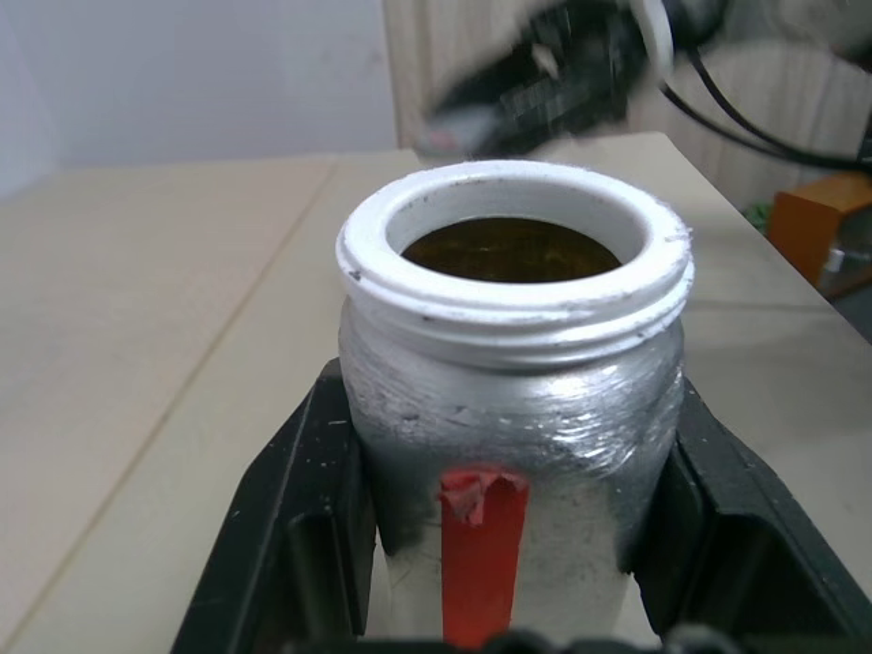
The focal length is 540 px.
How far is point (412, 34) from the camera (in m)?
0.922
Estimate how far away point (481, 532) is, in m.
0.062
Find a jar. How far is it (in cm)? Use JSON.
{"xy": [542, 384], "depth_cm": 5.4}
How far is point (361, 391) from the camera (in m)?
0.063
